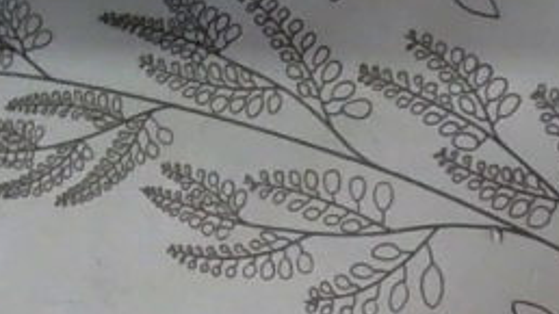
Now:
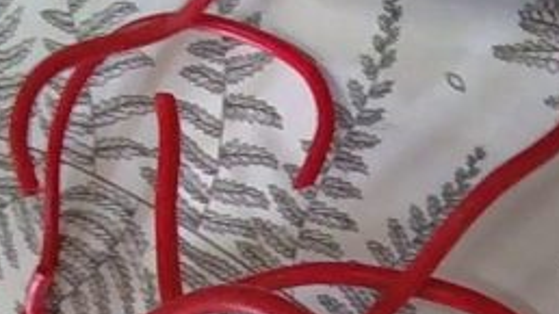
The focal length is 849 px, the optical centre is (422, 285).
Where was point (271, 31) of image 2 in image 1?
out of view
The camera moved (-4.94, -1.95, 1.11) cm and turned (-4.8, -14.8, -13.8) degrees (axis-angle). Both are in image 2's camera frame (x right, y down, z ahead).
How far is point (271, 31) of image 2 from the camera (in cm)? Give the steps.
In image 1: out of view, so can't triangulate
Depth by eye ~ 12.7 cm
